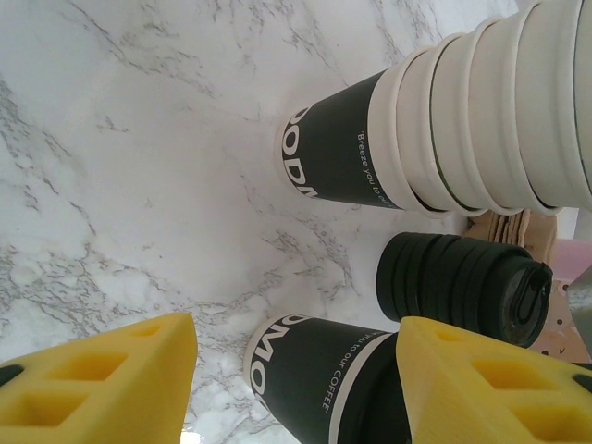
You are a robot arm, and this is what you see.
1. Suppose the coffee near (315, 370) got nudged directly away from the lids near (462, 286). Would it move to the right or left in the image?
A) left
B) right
A
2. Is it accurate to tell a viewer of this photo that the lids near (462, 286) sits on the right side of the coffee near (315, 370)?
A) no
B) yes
B
